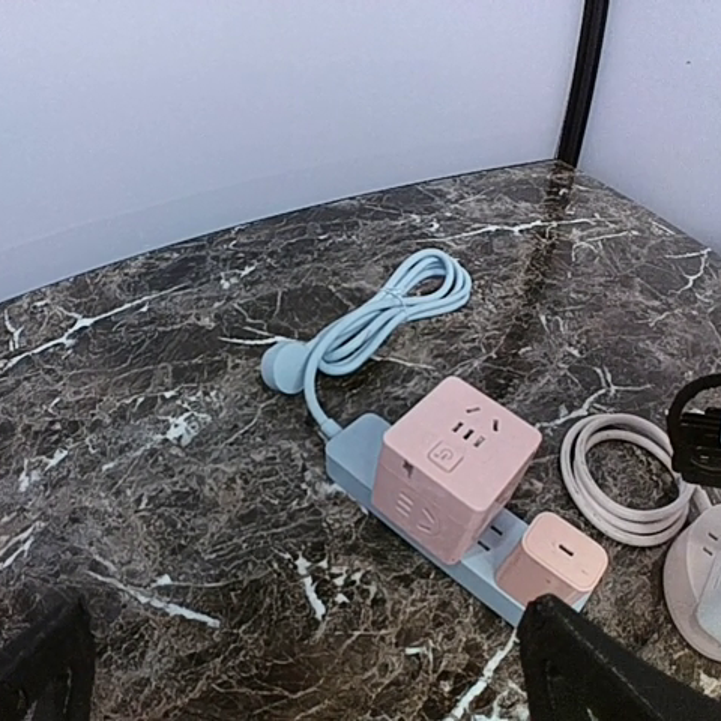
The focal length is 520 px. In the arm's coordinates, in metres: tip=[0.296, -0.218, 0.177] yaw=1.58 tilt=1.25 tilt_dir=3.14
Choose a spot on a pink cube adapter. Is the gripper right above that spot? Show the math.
Pink cube adapter: pixel (457, 463)
Spot straight below the gripper: below the picture
Offset right in the picture ≈ 0.067 m
Offset up in the picture ≈ 0.100 m
Picture right, in the arm's axes = (cos(yaw), sin(yaw)) = (cos(1.58), sin(1.58)) = (-0.009, 1.000)
Picture up, in the arm's axes = (-sin(yaw), cos(yaw)) = (-1.000, -0.009)
Move = offset right * picture right + offset up * picture up = 0.067 * (-0.009, 1.000) + 0.100 * (-1.000, -0.009) = (-0.101, 0.066) m
Goal = tip + move = (0.296, -0.218) + (-0.101, 0.066) = (0.195, -0.152) m
Length of the move = sqrt((-0.101)^2 + 0.066^2) = 0.121 m
Lined up (within 0.02 m)? 0.121 >= 0.02, so no
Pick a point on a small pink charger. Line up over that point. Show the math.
Small pink charger: pixel (552, 559)
Spot straight below the gripper: below the picture
Offset right in the picture ≈ 0.108 m
Offset up in the picture ≈ 0.056 m
Picture right, in the arm's axes = (cos(yaw), sin(yaw)) = (cos(1.58), sin(1.58)) = (-0.009, 1.000)
Picture up, in the arm's axes = (-sin(yaw), cos(yaw)) = (-1.000, -0.009)
Move = offset right * picture right + offset up * picture up = 0.108 * (-0.009, 1.000) + 0.056 * (-1.000, -0.009) = (-0.057, 0.107) m
Goal = tip + move = (0.296, -0.218) + (-0.057, 0.107) = (0.239, -0.111) m
Length of the move = sqrt((-0.057)^2 + 0.107^2) = 0.121 m
Lined up already (within 0.02 m)? 0.121 >= 0.02, so no
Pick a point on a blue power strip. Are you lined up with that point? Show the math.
Blue power strip: pixel (352, 458)
Spot straight below the gripper: below the picture
Offset right in the picture ≈ 0.026 m
Offset up in the picture ≈ 0.149 m
Picture right, in the arm's axes = (cos(yaw), sin(yaw)) = (cos(1.58), sin(1.58)) = (-0.009, 1.000)
Picture up, in the arm's axes = (-sin(yaw), cos(yaw)) = (-1.000, -0.009)
Move = offset right * picture right + offset up * picture up = 0.026 * (-0.009, 1.000) + 0.149 * (-1.000, -0.009) = (-0.149, 0.025) m
Goal = tip + move = (0.296, -0.218) + (-0.149, 0.025) = (0.147, -0.193) m
Length of the move = sqrt((-0.149)^2 + 0.025^2) = 0.151 m
Lined up (within 0.02 m)? 0.151 >= 0.02, so no
